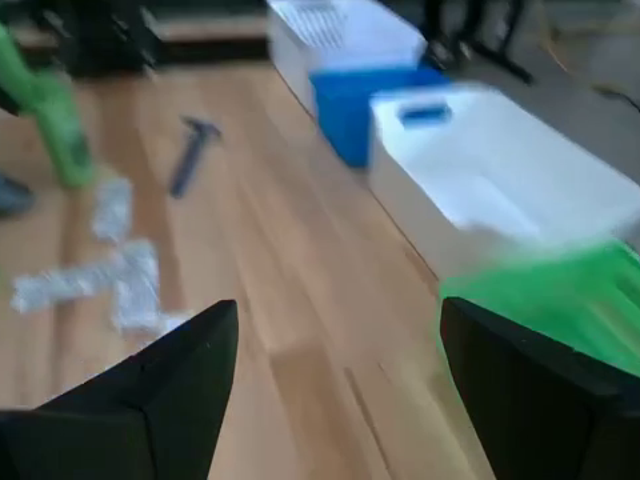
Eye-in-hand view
which is deeper the spot at (392, 103) or the spot at (387, 404)
(A) the spot at (392, 103) (B) the spot at (387, 404)
A
depth of the spot at (400, 442)
(A) 37.5 centimeters (B) 25.2 centimeters
B
Find the difference in distance from the camera, the spot at (476, 96) versus the spot at (483, 264).
(A) 21.5 centimeters (B) 8.2 centimeters (C) 13.2 centimeters (D) 34.9 centimeters
C
Which of the two, the spot at (324, 120) or the spot at (310, 354), is further from the camera?
(A) the spot at (310, 354) (B) the spot at (324, 120)
B
